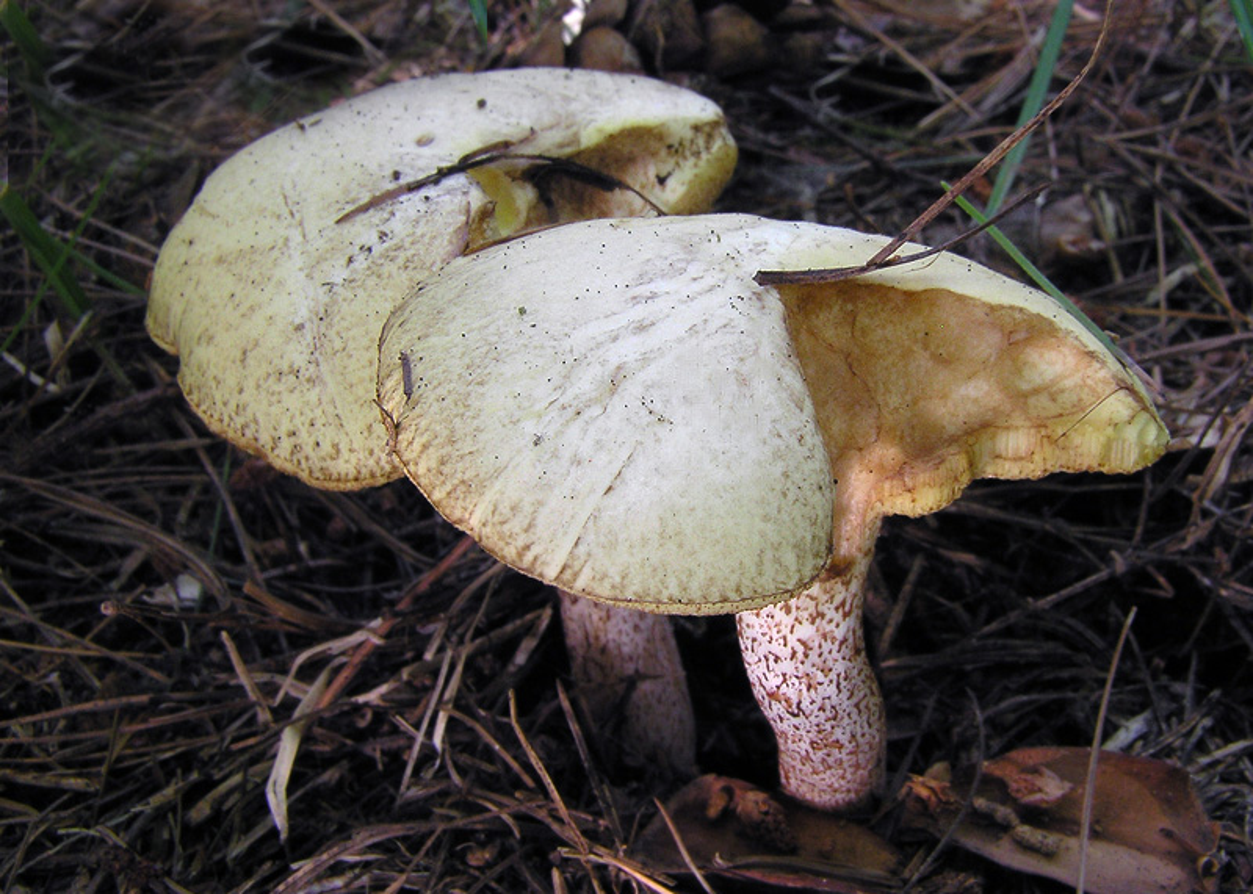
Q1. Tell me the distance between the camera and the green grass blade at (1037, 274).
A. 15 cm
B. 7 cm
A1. A

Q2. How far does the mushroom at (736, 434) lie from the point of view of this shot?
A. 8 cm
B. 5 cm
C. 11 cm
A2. C

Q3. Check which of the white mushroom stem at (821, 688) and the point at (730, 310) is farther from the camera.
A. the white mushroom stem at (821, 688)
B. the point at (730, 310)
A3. A

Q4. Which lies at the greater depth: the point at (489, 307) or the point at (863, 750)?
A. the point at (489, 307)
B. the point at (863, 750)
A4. B

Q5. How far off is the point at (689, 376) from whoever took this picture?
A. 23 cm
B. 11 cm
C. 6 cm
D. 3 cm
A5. B

